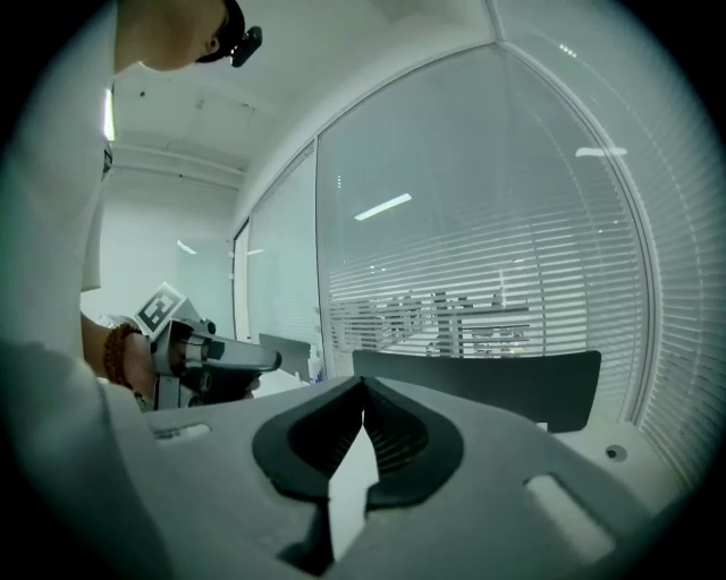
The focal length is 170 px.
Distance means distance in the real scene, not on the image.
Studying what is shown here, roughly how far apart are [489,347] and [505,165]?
0.561 metres

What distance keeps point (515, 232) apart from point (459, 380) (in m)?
0.453

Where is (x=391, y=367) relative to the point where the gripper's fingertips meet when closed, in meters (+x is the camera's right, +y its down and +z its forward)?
(0.103, 0.223, 0.463)

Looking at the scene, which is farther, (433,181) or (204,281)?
(204,281)

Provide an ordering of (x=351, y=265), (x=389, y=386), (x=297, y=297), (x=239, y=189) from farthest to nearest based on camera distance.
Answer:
1. (x=239, y=189)
2. (x=297, y=297)
3. (x=351, y=265)
4. (x=389, y=386)

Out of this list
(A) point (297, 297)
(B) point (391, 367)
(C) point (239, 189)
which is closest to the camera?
(B) point (391, 367)

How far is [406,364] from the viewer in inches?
21.10

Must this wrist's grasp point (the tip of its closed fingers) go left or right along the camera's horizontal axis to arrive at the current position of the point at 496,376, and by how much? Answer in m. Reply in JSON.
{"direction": "right", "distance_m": 0.363}

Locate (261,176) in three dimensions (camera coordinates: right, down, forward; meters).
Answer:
(-1.183, -1.306, 1.573)

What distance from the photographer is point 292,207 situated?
109.7 cm

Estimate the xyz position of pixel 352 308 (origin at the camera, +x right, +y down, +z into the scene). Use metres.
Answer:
(-0.054, 0.083, 0.740)

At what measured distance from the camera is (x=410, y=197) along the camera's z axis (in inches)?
22.88

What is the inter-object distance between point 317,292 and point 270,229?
887mm

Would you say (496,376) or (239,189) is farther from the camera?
(239,189)

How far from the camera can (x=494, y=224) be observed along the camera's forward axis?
0.416m

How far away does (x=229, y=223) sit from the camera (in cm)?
230.7

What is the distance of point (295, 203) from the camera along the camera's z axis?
3.515 ft

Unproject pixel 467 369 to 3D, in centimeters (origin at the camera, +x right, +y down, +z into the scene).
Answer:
(29.3, 22.8, 41.7)

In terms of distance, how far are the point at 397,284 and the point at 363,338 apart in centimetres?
26.6

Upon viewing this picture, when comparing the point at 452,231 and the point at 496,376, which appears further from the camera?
the point at 452,231

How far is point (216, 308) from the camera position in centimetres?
206.0

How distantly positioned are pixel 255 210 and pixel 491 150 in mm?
2113

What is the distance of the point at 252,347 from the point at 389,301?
509 mm

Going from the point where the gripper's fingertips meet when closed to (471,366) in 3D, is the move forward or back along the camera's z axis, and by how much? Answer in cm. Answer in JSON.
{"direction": "forward", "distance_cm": 30.6}

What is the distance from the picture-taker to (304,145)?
104.0cm

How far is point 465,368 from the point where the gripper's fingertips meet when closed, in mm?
464

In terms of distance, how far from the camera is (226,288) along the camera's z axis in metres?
2.207
